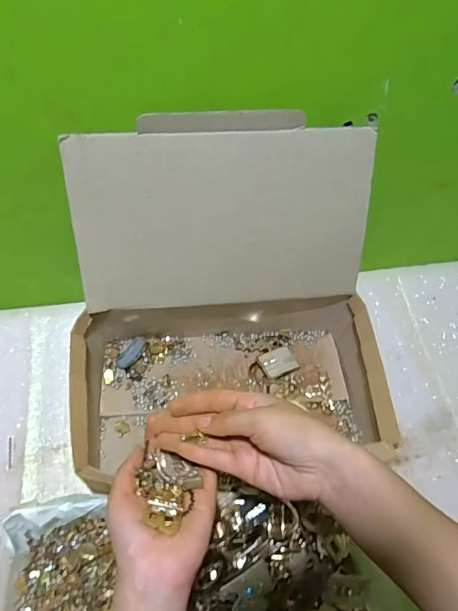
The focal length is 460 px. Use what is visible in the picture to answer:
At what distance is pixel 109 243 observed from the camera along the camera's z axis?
49.3cm

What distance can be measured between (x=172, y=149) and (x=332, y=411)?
1.176ft

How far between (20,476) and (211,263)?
1.084 ft

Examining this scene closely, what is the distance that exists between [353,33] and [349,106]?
65 mm

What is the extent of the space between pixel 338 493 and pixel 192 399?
0.127 m

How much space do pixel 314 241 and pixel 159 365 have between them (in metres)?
0.252

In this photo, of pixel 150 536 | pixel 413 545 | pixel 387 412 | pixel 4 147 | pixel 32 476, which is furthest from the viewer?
pixel 32 476

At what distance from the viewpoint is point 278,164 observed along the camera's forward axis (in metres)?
0.476

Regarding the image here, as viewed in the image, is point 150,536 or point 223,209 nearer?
point 150,536

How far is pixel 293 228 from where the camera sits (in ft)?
1.687

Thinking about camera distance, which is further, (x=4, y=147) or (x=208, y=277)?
(x=208, y=277)

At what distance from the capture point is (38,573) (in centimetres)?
44.9

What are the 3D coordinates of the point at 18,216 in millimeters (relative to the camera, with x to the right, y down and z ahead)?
(-225, -95, 492)

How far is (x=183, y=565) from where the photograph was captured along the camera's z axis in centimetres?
31.9

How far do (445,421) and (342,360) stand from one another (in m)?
0.145

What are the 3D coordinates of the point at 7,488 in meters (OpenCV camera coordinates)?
(-0.251, 0.207, 0.525)

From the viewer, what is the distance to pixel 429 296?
0.679 metres

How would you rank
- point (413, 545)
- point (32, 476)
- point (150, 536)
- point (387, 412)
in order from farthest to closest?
point (32, 476), point (387, 412), point (150, 536), point (413, 545)

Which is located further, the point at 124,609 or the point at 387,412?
the point at 387,412

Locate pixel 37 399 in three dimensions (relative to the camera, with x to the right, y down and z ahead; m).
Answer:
(-0.241, 0.118, 0.580)

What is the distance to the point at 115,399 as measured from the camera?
0.573 meters

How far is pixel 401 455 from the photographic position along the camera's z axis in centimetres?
55.9

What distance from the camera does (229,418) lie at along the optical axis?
34.3cm
